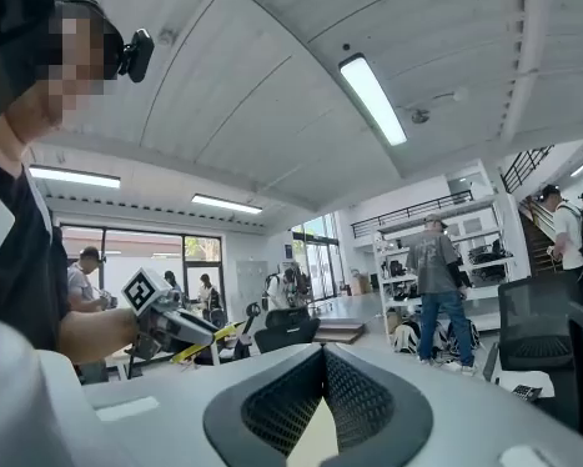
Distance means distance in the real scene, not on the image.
| the point at column 215, row 190 distance from the point at column 401, row 337 | 377 centimetres |
| depth at the point at column 396, row 327 | 228 centimetres |
| farther from camera (the point at column 401, row 337 vs the point at column 215, row 190) | The point at column 215, row 190 |
| closer: the point at column 496, row 276 or the point at column 363, row 100 | The point at column 363, row 100 |
| the point at column 311, row 134 camera distance | 220 centimetres |
| point-to-point distance the point at column 496, row 276–the point at column 400, row 320 | 419 centimetres |
